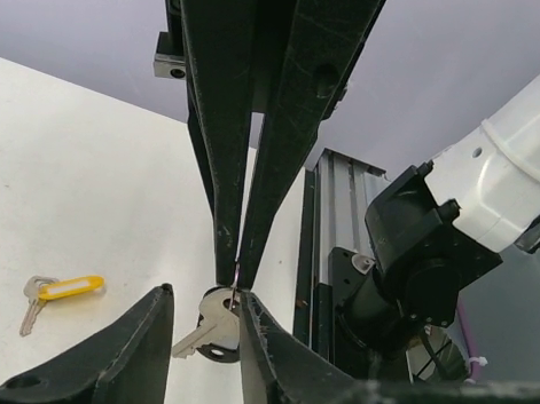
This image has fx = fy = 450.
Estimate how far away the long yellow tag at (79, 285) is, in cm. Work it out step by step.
Physical size ≈ 4.7 cm
Edge pixels: (39, 294), (104, 281)
Apparent size = sqrt((104 - 39)^2 + (294 - 281)^2) = 66 px
Depth = focal length * physical size / apparent size = 450 * 4.7 / 66 = 32.0 cm
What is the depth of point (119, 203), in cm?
43.5
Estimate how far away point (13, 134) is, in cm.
46.0
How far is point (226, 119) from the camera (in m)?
0.138
